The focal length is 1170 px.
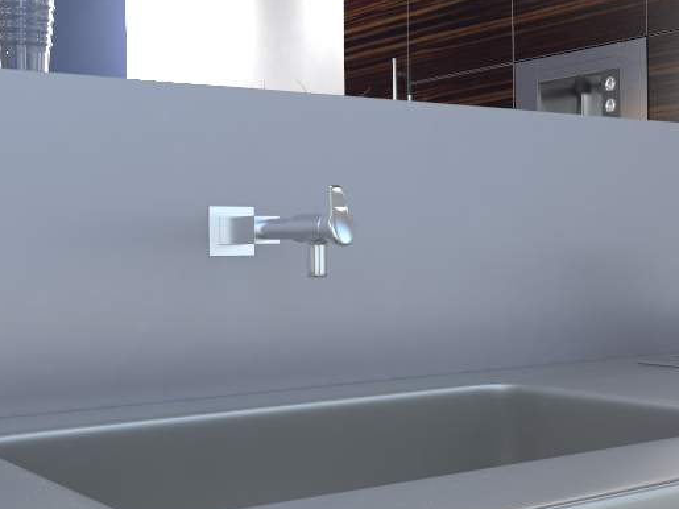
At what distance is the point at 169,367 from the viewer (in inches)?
57.4

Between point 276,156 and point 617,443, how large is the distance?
0.57m

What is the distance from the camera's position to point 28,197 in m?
1.37

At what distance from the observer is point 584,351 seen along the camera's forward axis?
1.83 metres

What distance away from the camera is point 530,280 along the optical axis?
1.77m

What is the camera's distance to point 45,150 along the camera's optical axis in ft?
4.52

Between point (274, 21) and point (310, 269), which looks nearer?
point (310, 269)

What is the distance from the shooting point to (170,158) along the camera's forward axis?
4.78ft

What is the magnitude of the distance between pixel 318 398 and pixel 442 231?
354mm

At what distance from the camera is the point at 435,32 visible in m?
5.59

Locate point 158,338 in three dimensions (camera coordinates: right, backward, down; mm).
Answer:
(-217, -1450, 101)

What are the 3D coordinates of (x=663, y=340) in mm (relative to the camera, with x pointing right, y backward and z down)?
(544, -1925, 146)

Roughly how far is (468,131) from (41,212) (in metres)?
0.64

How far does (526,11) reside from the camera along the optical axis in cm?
503

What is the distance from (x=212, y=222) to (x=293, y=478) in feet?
1.09

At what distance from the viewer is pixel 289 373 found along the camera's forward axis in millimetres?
1546

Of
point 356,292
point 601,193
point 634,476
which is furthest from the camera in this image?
point 601,193

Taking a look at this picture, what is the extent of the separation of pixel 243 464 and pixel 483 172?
0.59 m

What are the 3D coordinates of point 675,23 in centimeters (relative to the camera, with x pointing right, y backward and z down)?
(127, -431, -88)

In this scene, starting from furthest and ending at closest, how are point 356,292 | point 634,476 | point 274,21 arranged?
point 274,21
point 356,292
point 634,476

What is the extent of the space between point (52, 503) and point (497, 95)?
4.50 meters

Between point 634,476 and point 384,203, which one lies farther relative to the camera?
point 384,203
